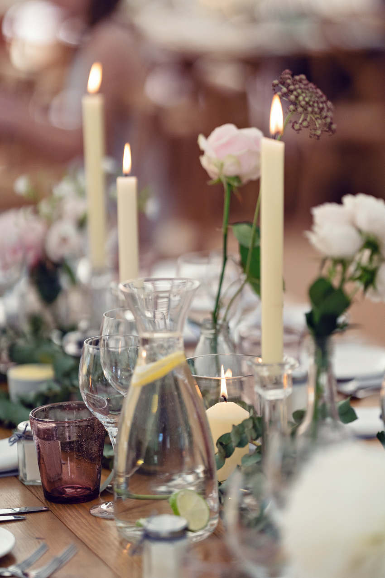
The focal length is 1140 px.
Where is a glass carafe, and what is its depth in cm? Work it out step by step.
Position in the image: (163, 420)
Opposite edges: (158, 279), (193, 540)
Size in pixels = √((193 − 158)² + (540 − 279)²) = 263 px
Real size ≈ 24.6 cm
Distance from the camera = focal length × real size ÷ size in pixels = 1140 × 24.6 ÷ 263 = 106.6 cm
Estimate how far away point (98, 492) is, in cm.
123.1
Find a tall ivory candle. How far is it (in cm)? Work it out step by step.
Position in the image: (271, 238)
Opposite edges: (271, 361), (274, 97)
Size in pixels = √((274 − 271)² + (361 − 97)²) = 264 px
Real size ≈ 25.3 cm
Distance from the camera = focal length × real size ÷ size in pixels = 1140 × 25.3 ÷ 264 = 109.2 cm
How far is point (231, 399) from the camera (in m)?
1.187
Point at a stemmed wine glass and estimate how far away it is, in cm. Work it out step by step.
Position in the image: (103, 388)
Opposite edges: (101, 517), (108, 336)
Size in pixels = √((108 − 101)² + (517 − 336)²) = 181 px
Real size ≈ 18.9 cm
Distance from the camera = focal length × real size ÷ size in pixels = 1140 × 18.9 ÷ 181 = 119.0 cm
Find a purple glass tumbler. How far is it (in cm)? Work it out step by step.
Position in the image: (69, 451)
Opposite edges: (60, 402), (77, 502)
Size in pixels = √((77 − 60)² + (502 − 402)²) = 101 px
Real size ≈ 10.8 cm
Distance from the camera = focal length × real size ÷ size in pixels = 1140 × 10.8 ÷ 101 = 121.9 cm
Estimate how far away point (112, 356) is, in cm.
118.4
